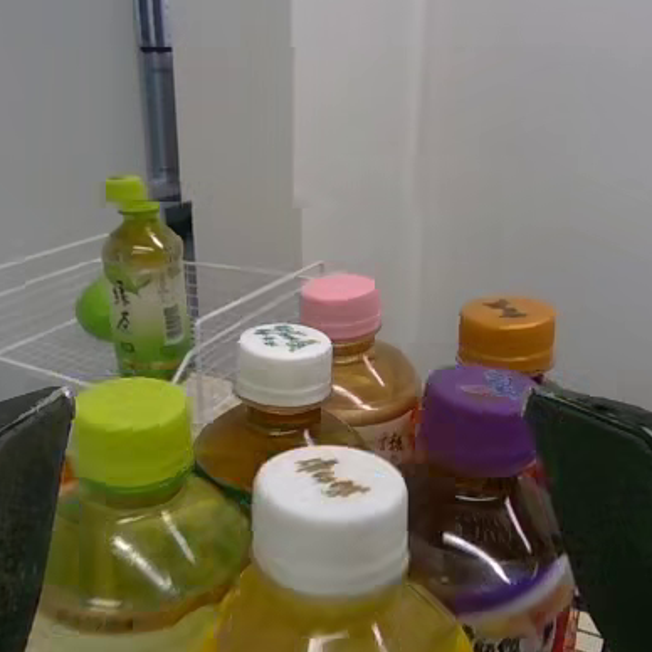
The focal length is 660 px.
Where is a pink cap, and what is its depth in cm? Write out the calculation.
Pixel: (350, 316)
Endpoints: (301, 307), (380, 307)
Apparent span = 380 - 301 = 79 px
True span ≈ 3.5 cm
Depth = focal length × true span / apparent span = 660 × 3.5 / 79 = 29.2 cm
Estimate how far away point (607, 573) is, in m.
0.080
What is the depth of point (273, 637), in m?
0.137
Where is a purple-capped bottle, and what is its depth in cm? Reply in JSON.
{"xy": [481, 526], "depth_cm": 18.9}
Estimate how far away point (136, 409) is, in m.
0.182
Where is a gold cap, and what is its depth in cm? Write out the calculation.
Pixel: (506, 330)
Endpoints: (458, 332), (552, 337)
Apparent span = √((552 - 458)² + (337 - 332)²) = 94 px
True span ≈ 3.0 cm
Depth = focal length × true span / apparent span = 660 × 3.0 / 94 = 21.1 cm
